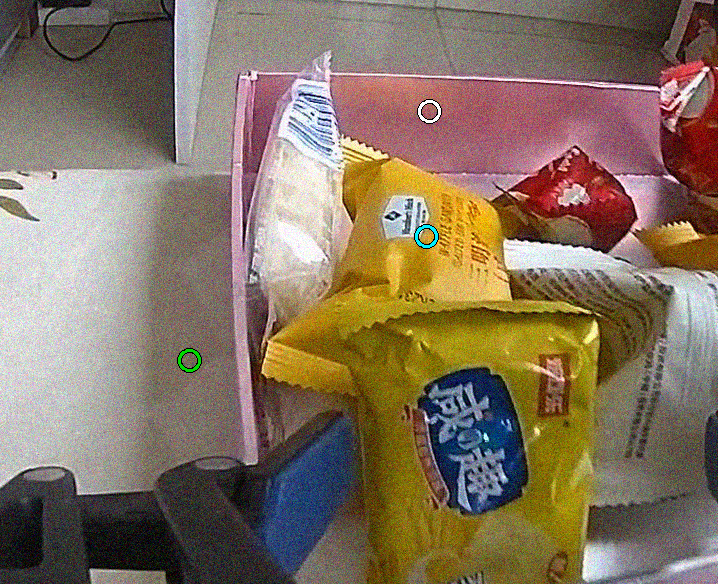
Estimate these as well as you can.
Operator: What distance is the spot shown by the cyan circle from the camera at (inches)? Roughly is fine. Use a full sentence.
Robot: The z-distance from the camera to the spot shown by the cyan circle is 8 in.
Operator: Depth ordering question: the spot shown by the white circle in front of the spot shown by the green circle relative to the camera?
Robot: No
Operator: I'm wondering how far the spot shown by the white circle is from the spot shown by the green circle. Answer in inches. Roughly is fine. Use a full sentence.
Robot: The real-world distance between the spot shown by the green circle and the spot shown by the white circle is approximately 5 in.
